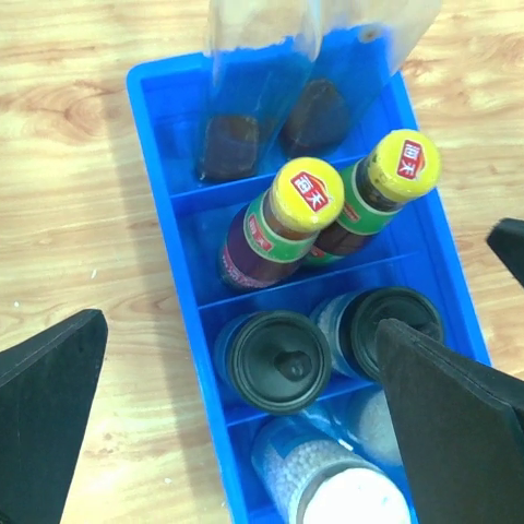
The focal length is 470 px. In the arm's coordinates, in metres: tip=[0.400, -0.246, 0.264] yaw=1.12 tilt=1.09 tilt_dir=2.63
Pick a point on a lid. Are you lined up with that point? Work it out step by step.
Lid: pixel (278, 362)
Spot straight below the gripper: (210, 346)
Gap right in the picture ≈ 0.038 m
Gap up in the picture ≈ -0.009 m
Picture right, in the arm's axes = (cos(yaw), sin(yaw)) = (cos(1.12), sin(1.12)) = (0.436, 0.900)
Picture up, in the arm's axes = (-sin(yaw), cos(yaw)) = (-0.900, 0.436)
Move = gap right × picture right + gap up × picture up = 0.038 × (0.436, 0.900) + (-0.009) × (-0.900, 0.436) = (0.025, 0.030) m
Target = tip + move = (0.400, -0.246) + (0.025, 0.030) = (0.425, -0.216) m
Distance to move = √(0.025² + 0.030²) = 0.039 m
Lined up (within 0.02 m)? 0.039 ≥ 0.02, so no
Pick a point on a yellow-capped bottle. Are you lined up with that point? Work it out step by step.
Yellow-capped bottle: pixel (394, 175)
Spot straight below the gripper: (210, 346)
Gap right in the picture ≈ 0.075 m
Gap up in the picture ≈ 0.074 m
Picture right, in the arm's axes = (cos(yaw), sin(yaw)) = (cos(1.12), sin(1.12)) = (0.436, 0.900)
Picture up, in the arm's axes = (-sin(yaw), cos(yaw)) = (-0.900, 0.436)
Move = gap right × picture right + gap up × picture up = 0.075 × (0.436, 0.900) + 0.074 × (-0.900, 0.436) = (-0.034, 0.100) m
Target = tip + move = (0.400, -0.246) + (-0.034, 0.100) = (0.366, -0.146) m
Distance to move = √((-0.034)² + 0.100²) = 0.106 m
Lined up (within 0.02 m)? 0.106 ≥ 0.02, so no
